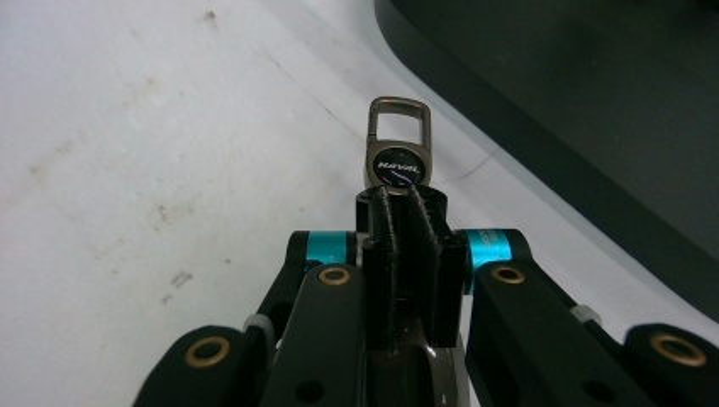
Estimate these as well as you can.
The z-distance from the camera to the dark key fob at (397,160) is 11.8 cm.
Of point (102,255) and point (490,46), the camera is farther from point (490,46).
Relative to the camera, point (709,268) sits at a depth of 12.2 cm.
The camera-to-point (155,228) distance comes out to 16.1 cm.
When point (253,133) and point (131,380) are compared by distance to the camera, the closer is point (131,380).
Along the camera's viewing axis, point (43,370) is 14.4 cm out.
